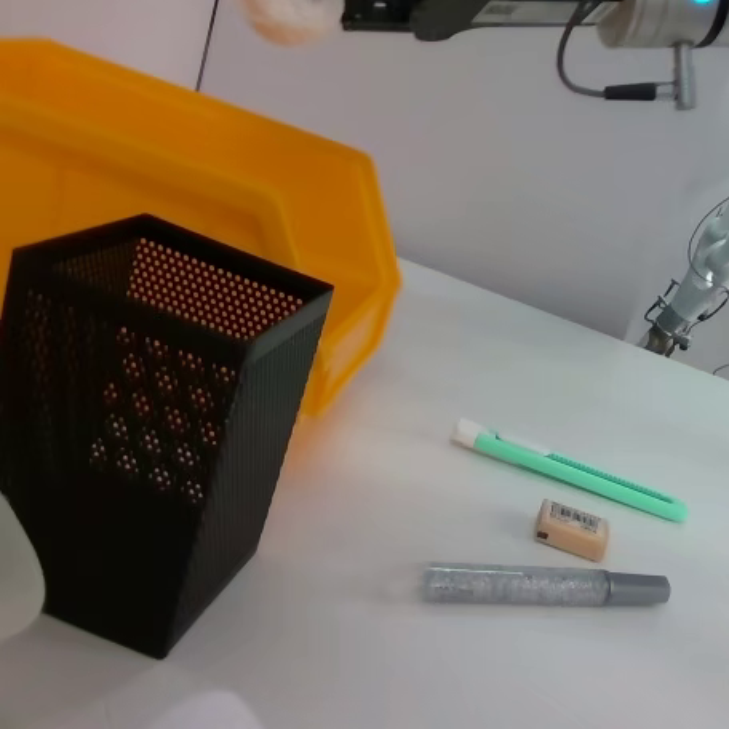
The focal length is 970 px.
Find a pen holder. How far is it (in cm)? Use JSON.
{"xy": [157, 346], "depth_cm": 27.1}
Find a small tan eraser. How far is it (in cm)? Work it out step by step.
Position in the image: (569, 529)
Edges: (537, 518), (606, 542)
Apparent size = √((606 - 537)² + (542 - 518)²) = 73 px
Real size ≈ 3.3 cm
Depth = focal length × real size / apparent size = 970 × 3.3 / 73 = 43.8 cm
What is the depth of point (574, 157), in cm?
77.4
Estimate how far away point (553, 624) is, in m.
0.383
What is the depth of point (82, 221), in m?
0.387
